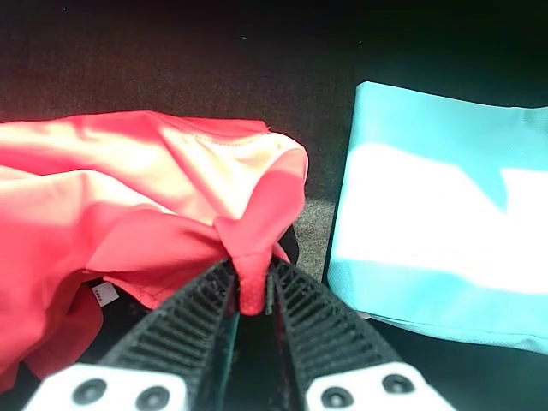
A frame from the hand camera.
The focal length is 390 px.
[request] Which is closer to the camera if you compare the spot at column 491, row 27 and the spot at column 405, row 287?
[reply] That would be the spot at column 405, row 287.
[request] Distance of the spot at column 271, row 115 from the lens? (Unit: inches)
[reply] 12.2 inches.
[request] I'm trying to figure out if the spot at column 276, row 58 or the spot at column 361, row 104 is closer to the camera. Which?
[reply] The nearer one is the spot at column 361, row 104.
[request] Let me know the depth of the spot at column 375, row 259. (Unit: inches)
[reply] That's 9.3 inches.
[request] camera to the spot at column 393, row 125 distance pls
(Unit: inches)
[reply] About 10.2 inches.
